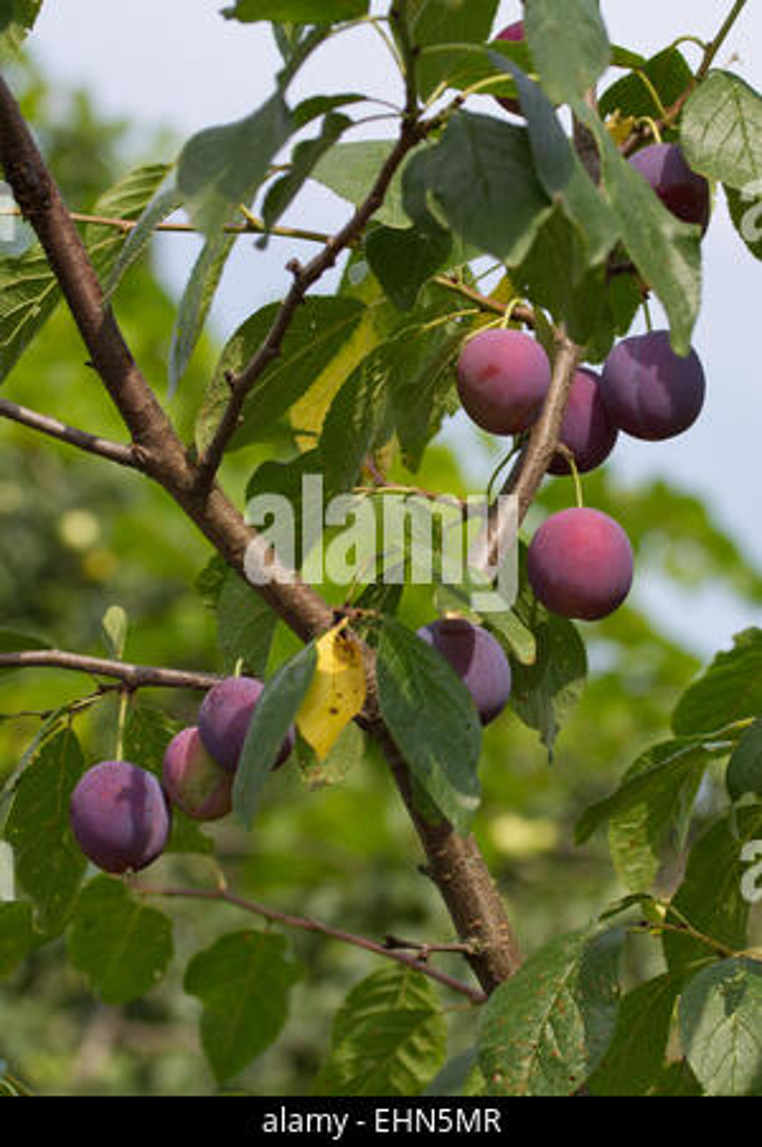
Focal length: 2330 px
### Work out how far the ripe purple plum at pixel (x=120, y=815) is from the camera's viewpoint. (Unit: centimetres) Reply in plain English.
It's roughly 85.4 centimeters from the lens.

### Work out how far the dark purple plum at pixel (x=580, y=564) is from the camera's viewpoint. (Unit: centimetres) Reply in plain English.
It's roughly 82.6 centimeters from the lens.

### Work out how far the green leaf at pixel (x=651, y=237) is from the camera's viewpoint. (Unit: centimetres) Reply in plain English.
It's roughly 68.2 centimeters from the lens.

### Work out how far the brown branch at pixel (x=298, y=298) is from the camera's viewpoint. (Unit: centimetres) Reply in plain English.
It's roughly 75.6 centimeters from the lens.

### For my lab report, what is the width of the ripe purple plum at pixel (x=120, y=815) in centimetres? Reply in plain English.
Looks like 3.6 centimeters.

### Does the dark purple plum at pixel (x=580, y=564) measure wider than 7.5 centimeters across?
no

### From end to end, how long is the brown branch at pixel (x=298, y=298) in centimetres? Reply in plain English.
Looks like 13.7 centimeters.

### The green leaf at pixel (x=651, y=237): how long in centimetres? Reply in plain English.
My estimate is 7.9 centimeters.

